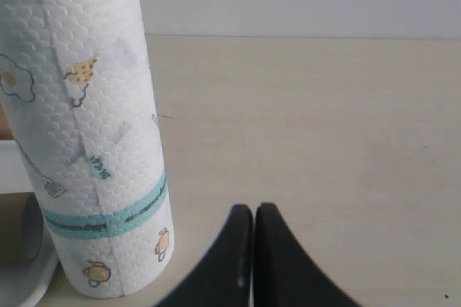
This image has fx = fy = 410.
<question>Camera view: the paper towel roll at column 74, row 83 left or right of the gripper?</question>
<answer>left</answer>
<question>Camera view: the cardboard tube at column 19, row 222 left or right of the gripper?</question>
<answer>left</answer>
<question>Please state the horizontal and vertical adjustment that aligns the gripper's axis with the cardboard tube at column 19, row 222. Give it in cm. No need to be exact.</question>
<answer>17 to the left and 9 down</answer>
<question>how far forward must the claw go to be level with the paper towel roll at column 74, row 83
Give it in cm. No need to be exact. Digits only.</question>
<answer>9</answer>
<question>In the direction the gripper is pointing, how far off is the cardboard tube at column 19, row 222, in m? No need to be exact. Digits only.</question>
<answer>0.15</answer>
